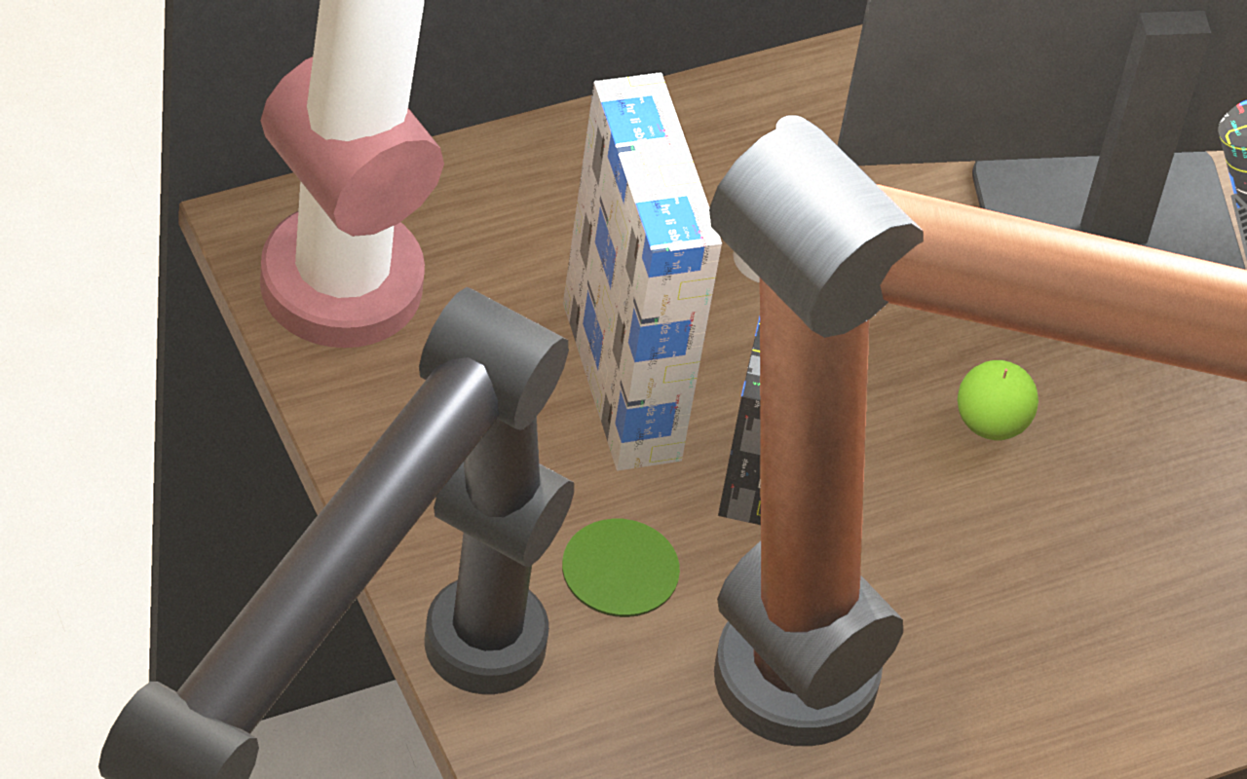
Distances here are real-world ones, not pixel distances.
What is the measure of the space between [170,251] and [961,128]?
0.691 metres

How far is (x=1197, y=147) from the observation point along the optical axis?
3685 millimetres

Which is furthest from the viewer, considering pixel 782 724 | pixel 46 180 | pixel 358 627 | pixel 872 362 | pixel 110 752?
pixel 46 180

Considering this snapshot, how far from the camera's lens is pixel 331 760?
435.0 cm

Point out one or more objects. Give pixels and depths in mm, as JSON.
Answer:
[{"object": "box", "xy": [640, 271], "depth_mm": 3364}, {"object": "coaster", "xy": [621, 568], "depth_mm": 3474}]

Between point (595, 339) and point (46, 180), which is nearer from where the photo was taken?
point (595, 339)

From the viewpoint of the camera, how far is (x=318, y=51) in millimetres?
3386

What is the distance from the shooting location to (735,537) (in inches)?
138.18

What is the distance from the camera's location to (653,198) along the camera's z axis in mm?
3353

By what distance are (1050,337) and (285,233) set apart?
865 mm

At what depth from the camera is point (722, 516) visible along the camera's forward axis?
3.520 m

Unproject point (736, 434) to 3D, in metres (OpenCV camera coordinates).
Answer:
(0.091, 0.036, 3.433)

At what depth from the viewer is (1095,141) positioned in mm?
3659

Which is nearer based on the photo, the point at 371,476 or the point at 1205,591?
the point at 371,476

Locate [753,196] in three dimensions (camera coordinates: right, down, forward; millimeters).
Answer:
(87, -130, 2877)

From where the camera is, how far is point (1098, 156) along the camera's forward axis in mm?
3796

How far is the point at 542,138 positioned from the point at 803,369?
0.820m

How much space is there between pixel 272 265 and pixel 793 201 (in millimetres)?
835
